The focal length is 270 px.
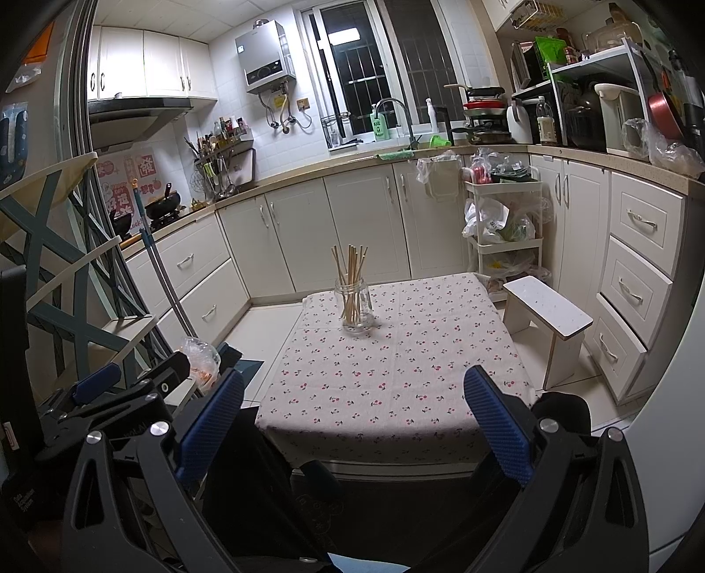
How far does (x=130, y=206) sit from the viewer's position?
51.05 inches

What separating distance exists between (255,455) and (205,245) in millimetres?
1390

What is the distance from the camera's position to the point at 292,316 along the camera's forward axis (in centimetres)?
164.5

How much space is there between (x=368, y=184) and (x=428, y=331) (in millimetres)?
987

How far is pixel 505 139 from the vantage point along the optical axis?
3.561 feet

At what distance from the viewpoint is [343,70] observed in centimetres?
151.0

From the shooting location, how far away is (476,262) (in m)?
1.346

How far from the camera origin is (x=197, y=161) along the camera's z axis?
67.67 inches

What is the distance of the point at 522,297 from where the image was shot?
33.95 inches

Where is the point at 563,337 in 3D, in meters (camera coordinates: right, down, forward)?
(0.645, 0.130, 0.650)

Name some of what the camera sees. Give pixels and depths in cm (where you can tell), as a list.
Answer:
- cherry-print cloth (397,366): 52.0 cm
- white stool (549,320): 72.4 cm
- clear glass jar (354,306)

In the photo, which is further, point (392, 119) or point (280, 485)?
point (392, 119)

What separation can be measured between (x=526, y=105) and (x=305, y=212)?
146.4cm

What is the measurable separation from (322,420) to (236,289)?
150.2cm

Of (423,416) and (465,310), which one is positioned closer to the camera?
(423,416)

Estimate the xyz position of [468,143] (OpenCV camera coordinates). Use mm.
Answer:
(667, -896, 1314)

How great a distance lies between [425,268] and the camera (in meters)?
1.519

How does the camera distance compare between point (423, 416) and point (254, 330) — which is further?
point (254, 330)
